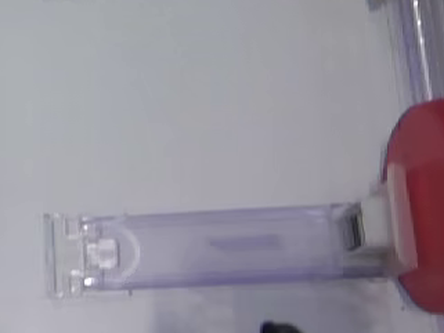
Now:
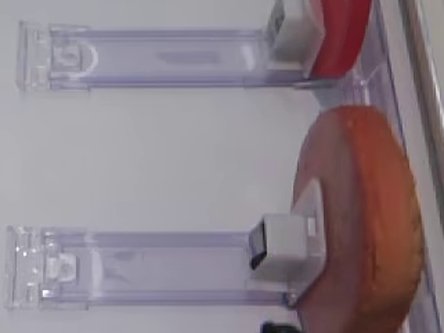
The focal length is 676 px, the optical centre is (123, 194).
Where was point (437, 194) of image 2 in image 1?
out of view
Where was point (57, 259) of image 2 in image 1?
out of view
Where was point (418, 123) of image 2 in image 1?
out of view
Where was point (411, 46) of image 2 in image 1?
out of view
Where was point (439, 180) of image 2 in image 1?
out of view
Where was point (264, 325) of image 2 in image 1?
on the gripper
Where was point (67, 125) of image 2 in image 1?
out of view
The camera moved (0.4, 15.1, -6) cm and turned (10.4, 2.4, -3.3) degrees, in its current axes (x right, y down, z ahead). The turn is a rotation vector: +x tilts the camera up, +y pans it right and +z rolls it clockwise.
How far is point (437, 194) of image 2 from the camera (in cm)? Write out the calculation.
Same point in image 1: out of view, so can't triangulate
Depth ≈ 32.3 cm
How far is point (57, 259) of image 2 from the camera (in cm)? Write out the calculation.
Same point in image 1: out of view, so can't triangulate
Depth ≈ 30.8 cm
